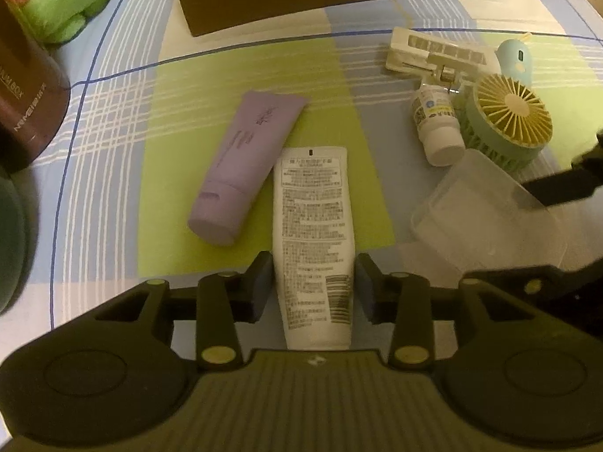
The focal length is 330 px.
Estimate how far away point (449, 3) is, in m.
0.28
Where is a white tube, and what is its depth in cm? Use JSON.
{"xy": [313, 237], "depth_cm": 15.6}
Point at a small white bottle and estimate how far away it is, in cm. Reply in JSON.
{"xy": [438, 121], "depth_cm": 18.7}
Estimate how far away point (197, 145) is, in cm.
20.5
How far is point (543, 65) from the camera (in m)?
0.25
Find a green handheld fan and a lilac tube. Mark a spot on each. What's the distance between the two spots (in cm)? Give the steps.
Green handheld fan: at (507, 121), depth ≈ 17.7 cm
Lilac tube: at (247, 169), depth ≈ 17.5 cm
Offset in the image plane ≈ 15.8 cm
Depth offset = 17.7 - 17.5 = 0.2 cm
Straight-line distance = √(offset in the image plane² + depth offset²) = √(15.8² + 0.2²) = 15.8 cm
